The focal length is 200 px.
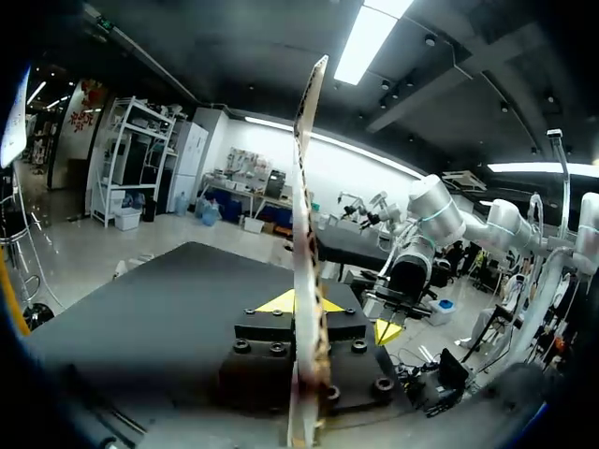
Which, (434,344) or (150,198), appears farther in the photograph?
(150,198)

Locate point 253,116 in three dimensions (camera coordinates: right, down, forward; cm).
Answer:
(-117.8, -253.7, 430.0)

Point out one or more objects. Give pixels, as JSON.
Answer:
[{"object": "cardboard", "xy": [305, 235]}]

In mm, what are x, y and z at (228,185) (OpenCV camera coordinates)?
(-1665, -780, 4306)

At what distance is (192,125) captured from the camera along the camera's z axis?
319.5 cm

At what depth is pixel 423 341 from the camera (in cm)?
147.0

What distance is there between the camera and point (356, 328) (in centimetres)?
6.8

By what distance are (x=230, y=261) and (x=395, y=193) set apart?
17.232 feet

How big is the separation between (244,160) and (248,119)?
1.092 m

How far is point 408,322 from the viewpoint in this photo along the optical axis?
6.072ft

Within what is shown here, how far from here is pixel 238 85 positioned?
3.700 metres

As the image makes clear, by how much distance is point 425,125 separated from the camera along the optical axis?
127.29 inches

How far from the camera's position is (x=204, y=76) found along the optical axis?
311.4cm

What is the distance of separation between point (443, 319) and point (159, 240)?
3873 millimetres

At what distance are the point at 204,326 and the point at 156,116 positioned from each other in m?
3.313

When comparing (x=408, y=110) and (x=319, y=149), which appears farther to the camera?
(x=319, y=149)

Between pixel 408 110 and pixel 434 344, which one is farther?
pixel 408 110

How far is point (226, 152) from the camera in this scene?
15.581 feet
